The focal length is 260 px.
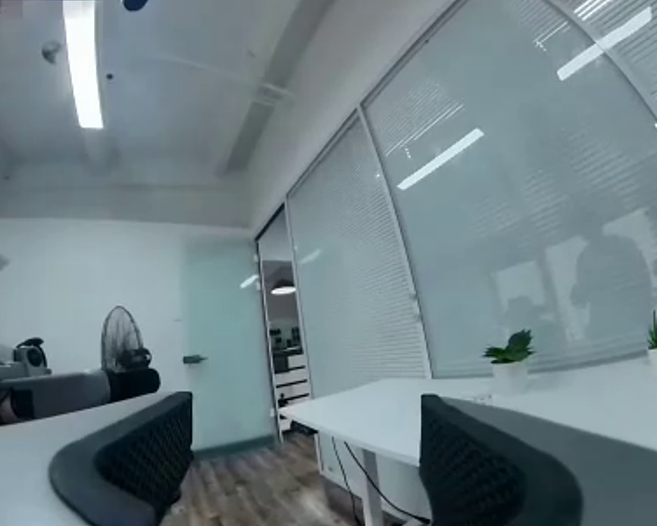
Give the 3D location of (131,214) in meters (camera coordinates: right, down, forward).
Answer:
(-2.027, -0.526, 2.305)

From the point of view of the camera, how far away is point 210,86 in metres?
2.09

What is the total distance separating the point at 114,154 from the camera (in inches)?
92.67

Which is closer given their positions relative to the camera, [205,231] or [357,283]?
[357,283]

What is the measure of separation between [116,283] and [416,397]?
2.58 m

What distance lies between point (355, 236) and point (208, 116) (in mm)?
2165

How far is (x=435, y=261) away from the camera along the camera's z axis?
1093mm

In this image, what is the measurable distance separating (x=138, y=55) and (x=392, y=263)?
2.54 metres

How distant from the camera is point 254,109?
8.225 ft

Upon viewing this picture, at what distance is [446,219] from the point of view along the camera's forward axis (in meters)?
1.05

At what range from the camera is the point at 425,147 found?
113.1 cm

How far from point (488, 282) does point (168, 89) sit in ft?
9.35

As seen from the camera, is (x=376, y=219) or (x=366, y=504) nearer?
(x=366, y=504)

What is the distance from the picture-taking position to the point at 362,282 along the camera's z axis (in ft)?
4.79

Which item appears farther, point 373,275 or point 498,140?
point 373,275

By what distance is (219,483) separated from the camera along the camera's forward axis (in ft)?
4.99

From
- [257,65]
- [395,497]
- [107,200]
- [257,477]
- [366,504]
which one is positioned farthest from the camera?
[107,200]

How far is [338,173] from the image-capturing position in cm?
167.6

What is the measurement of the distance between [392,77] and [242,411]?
2.88 m

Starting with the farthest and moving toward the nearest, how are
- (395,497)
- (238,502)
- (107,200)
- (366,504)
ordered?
(107,200) > (238,502) > (395,497) > (366,504)

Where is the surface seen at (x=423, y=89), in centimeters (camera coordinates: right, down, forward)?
(46.3, -81.7, 111.3)

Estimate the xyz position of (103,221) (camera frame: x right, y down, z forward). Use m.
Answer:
(-2.244, -0.442, 2.119)

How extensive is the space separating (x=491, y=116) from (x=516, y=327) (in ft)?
2.52
